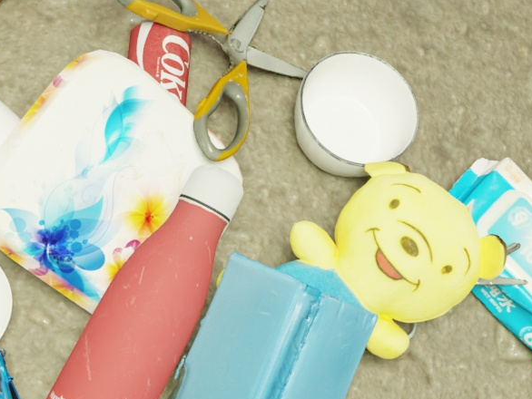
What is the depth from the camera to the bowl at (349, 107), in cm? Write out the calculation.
Opposite edges: (356, 52), (356, 177)
True size across the line of sight ≈ 11.7 cm
Size in pixels = 177 − 52 = 125 px
Focal length ≈ 830 px
Distance from the camera = focal length × true size ÷ size in pixels = 830 × 11.7 ÷ 125 = 77.7 cm
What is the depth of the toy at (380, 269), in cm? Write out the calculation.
Opposite edges: (366, 165), (487, 279)
True size across the line of sight ≈ 14.1 cm
Size in pixels = √((487 − 366)² + (279 − 165)²) = 166 px
Distance from the camera = focal length × true size ÷ size in pixels = 830 × 14.1 ÷ 166 = 70.5 cm
